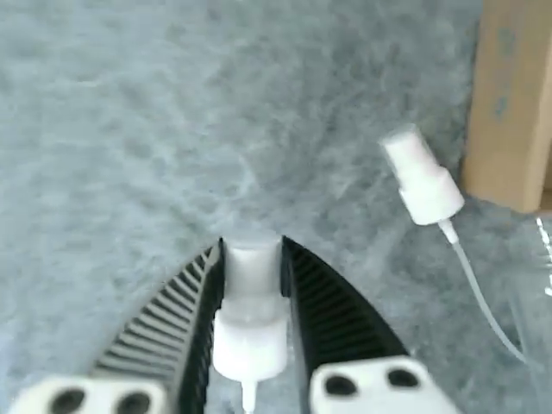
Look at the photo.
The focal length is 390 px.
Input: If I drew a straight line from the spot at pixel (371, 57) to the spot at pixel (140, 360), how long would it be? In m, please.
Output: about 0.141 metres
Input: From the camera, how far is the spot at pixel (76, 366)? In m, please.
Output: about 0.205 metres
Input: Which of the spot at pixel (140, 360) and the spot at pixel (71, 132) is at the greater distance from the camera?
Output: the spot at pixel (71, 132)
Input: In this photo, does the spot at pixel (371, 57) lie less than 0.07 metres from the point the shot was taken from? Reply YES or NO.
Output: NO
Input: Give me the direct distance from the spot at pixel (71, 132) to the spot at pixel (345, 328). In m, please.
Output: about 0.149 metres
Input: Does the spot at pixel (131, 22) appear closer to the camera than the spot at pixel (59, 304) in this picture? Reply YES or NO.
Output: YES
